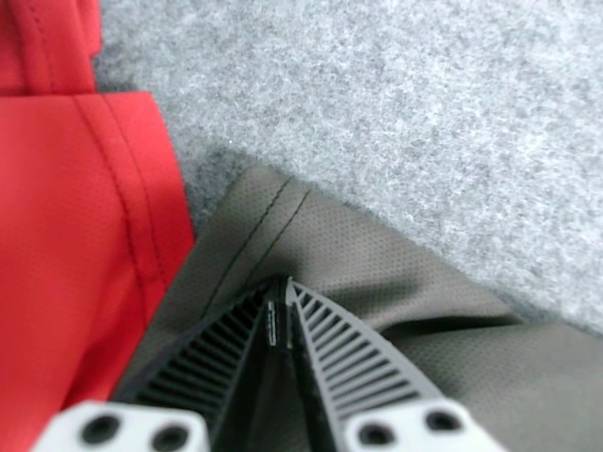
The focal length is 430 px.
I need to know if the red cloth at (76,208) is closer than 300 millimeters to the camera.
yes
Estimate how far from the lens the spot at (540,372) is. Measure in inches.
roughly 5.5 inches
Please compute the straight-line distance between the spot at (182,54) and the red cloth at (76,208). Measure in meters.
roughly 0.064 meters
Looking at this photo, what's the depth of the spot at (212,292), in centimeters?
roughly 13.1 centimeters
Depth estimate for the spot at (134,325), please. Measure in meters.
roughly 0.134 meters
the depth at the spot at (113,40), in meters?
roughly 0.143 meters
